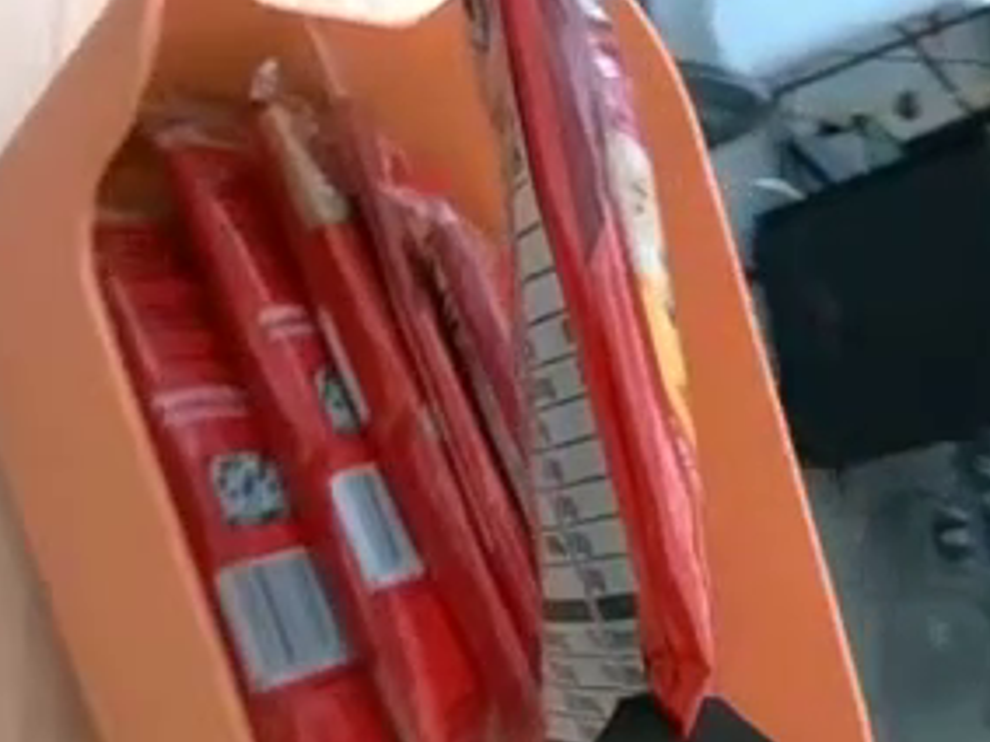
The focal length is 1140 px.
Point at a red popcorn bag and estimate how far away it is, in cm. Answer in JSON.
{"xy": [299, 376], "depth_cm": 26.0}
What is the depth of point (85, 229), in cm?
20.2
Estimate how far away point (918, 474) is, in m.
2.848
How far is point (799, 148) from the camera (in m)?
2.721
